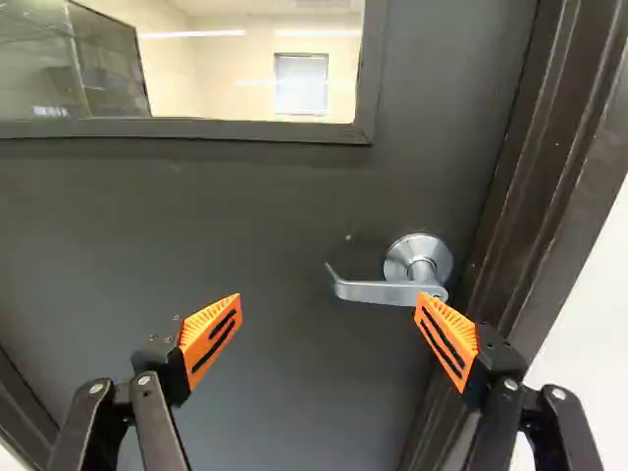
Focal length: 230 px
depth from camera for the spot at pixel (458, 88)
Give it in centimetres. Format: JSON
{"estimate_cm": 22.1}

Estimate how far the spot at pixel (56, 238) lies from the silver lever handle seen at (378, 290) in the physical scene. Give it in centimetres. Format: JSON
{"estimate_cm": 43.8}

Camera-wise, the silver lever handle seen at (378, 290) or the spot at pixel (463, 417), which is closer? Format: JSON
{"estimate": "silver lever handle seen at (378, 290)"}

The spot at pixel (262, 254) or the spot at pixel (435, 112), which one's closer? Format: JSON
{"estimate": "spot at pixel (435, 112)"}

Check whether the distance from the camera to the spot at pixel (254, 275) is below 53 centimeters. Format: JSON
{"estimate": true}

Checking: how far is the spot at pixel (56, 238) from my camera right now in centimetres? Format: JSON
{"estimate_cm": 31.4}

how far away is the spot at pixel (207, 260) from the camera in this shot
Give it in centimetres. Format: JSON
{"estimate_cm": 30.8}

